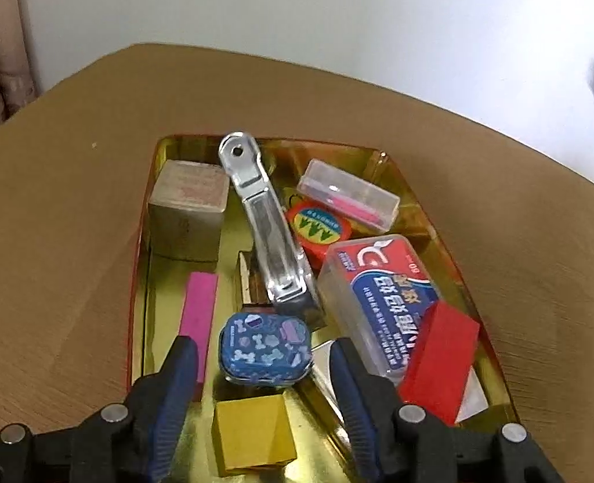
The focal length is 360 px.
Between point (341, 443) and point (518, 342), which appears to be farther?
point (518, 342)

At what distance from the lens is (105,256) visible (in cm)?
23.4

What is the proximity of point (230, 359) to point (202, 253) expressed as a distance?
94 millimetres

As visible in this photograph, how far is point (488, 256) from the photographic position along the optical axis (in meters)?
0.277

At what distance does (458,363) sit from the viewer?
16.5 cm

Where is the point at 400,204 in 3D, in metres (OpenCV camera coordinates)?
(0.078, -0.028, 0.262)

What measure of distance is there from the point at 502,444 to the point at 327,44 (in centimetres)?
53.2

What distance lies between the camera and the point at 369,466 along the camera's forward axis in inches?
2.73

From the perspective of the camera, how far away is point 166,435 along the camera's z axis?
7.8 centimetres

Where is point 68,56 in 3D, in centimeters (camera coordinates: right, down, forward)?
(-47.2, -39.4, 56.7)

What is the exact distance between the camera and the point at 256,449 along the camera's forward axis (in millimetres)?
137

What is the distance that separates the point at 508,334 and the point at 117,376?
27.1 centimetres

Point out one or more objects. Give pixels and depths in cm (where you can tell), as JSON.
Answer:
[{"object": "clear box", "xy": [347, 197]}, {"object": "red block", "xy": [440, 359], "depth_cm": 16.5}, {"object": "round orange case", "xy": [318, 226], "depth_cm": 25.4}, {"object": "silver clip", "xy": [269, 231], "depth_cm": 20.9}, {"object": "red-and-blue box", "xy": [379, 289], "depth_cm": 20.5}, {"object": "pink bar", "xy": [199, 313], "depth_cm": 17.6}]

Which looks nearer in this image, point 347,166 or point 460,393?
point 460,393

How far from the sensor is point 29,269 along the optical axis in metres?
0.217

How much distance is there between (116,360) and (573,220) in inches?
18.77

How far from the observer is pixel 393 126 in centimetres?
38.4

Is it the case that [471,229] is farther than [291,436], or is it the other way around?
[471,229]
